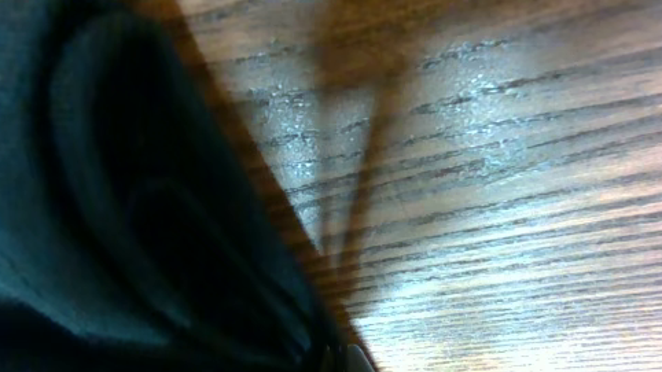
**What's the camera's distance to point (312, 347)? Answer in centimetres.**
I'd estimate 9.5 centimetres.

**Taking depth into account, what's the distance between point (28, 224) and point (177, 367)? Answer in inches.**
1.7 inches

